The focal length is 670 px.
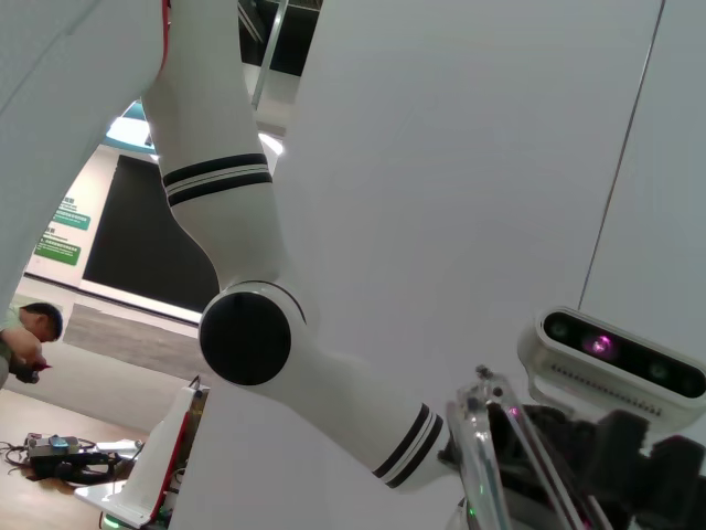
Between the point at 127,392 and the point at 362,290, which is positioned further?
the point at 127,392

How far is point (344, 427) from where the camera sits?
43.9 centimetres

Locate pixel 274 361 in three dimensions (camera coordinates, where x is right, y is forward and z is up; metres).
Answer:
(-0.054, 0.417, -0.059)

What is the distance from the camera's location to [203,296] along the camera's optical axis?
12.128 ft

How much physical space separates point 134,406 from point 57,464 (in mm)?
764

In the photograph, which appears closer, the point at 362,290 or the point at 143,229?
the point at 362,290

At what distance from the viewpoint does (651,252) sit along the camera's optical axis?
77.2 cm

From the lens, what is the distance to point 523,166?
0.80 metres

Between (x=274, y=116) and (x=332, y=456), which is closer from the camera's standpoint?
(x=332, y=456)

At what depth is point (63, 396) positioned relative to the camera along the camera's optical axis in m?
2.75

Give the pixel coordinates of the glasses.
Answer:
(485,465)

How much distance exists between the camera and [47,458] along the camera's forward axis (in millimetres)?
2016

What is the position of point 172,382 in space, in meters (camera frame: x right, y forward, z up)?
(-0.867, 3.098, -0.533)

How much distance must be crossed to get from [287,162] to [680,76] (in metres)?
0.48

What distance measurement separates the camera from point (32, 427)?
92.10 inches

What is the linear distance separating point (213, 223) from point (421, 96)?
1.491ft

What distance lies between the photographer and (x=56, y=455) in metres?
2.04

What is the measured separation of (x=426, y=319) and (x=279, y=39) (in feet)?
7.62
